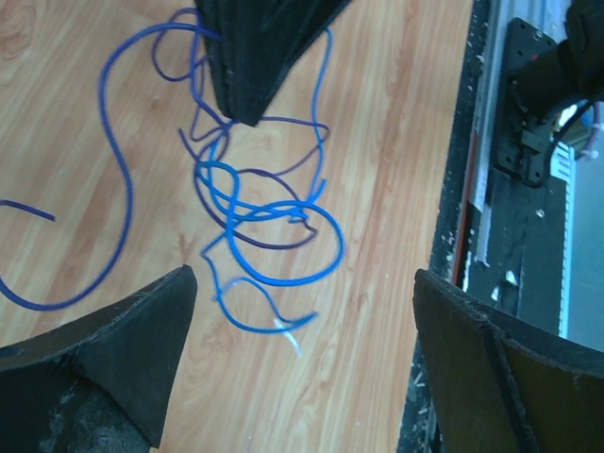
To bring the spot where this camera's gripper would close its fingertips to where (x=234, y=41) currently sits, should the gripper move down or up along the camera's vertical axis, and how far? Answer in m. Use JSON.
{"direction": "up", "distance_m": 0.078}

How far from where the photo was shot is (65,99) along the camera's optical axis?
11.31 inches

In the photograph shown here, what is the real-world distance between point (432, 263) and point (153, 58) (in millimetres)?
290

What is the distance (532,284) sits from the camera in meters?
0.394

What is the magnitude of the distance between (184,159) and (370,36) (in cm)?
22.6

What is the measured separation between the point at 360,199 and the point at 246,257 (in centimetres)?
11.3

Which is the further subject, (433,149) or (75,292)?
(433,149)

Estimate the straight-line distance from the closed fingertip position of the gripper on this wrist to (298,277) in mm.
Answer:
171

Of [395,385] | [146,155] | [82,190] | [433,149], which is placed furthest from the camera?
[433,149]

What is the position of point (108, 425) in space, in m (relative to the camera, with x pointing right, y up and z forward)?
(-0.040, -0.041, 0.084)

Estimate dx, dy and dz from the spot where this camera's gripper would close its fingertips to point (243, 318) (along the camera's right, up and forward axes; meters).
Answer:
(-0.043, -0.048, 0.148)

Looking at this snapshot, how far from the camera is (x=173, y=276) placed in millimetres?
128

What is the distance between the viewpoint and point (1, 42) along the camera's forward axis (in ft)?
0.922

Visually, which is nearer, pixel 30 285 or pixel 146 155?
pixel 30 285

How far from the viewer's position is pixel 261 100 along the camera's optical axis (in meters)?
0.151

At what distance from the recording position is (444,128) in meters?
0.408

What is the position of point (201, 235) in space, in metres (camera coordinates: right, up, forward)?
(-0.073, -0.007, 0.300)

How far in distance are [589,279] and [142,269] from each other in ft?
1.444

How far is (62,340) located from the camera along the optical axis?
8.2cm

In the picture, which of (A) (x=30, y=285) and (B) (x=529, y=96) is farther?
(B) (x=529, y=96)

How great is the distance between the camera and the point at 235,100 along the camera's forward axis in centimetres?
14.8

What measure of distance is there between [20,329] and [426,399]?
0.301 m

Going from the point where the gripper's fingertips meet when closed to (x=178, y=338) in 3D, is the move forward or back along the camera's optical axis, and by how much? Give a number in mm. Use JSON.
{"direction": "back", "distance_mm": 20}

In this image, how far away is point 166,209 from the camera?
0.295 m

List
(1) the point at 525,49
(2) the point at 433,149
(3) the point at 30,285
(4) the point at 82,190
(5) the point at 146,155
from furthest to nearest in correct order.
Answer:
(1) the point at 525,49 → (2) the point at 433,149 → (5) the point at 146,155 → (4) the point at 82,190 → (3) the point at 30,285

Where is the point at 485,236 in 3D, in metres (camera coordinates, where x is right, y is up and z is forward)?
(0.177, -0.010, 0.391)

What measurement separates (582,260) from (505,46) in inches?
9.91
